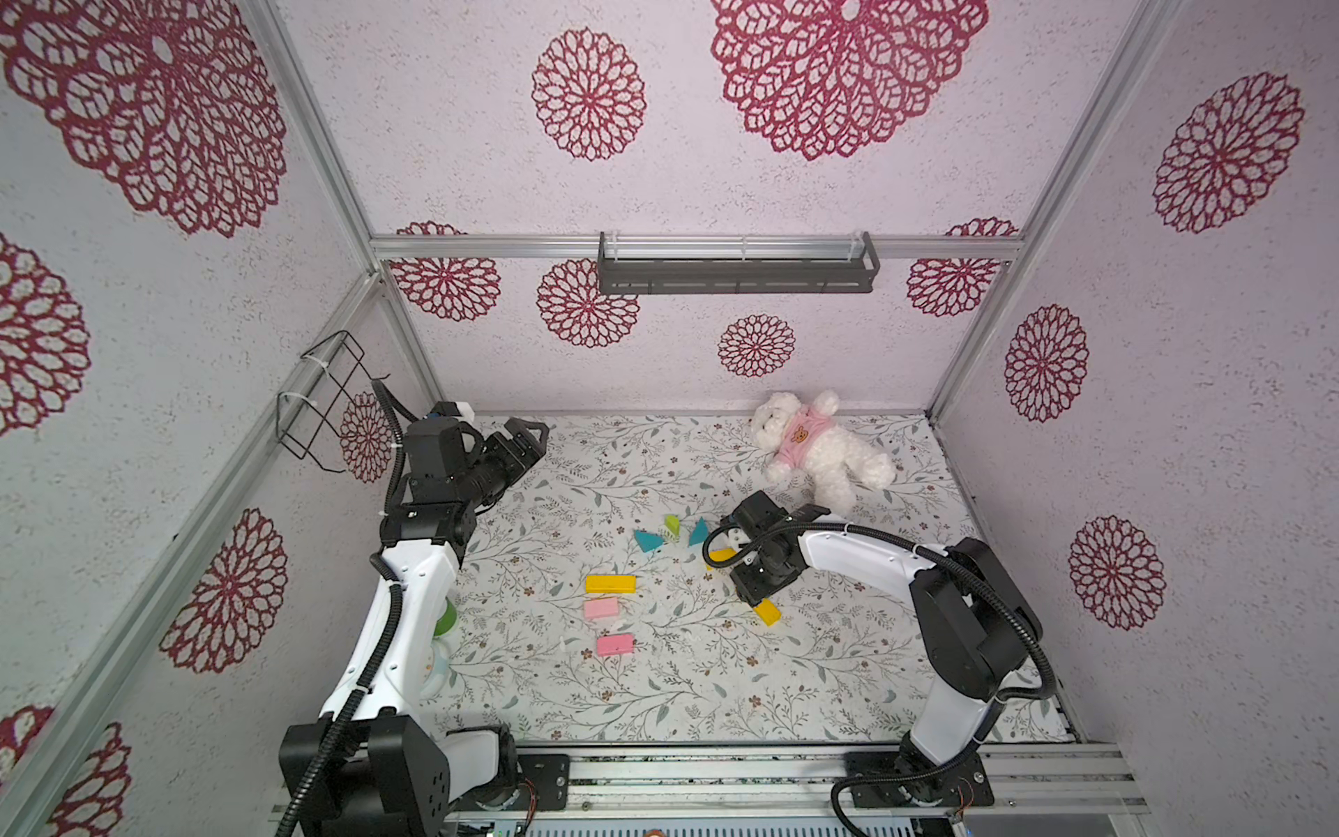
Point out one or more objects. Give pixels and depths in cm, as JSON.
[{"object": "teal triangle block", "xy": [649, 542], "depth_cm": 102.2}, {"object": "hot pink block", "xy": [624, 645], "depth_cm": 88.0}, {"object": "yellow block", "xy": [597, 584], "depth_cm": 95.5}]
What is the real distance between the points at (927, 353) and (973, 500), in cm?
33.9
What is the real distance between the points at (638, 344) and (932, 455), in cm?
69.9
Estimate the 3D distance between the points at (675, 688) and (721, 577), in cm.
21.7
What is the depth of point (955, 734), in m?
0.588
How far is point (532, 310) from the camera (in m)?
1.063
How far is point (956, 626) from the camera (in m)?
0.480
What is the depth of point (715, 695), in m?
0.839
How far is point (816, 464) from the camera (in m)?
1.072
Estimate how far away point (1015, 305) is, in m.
1.013
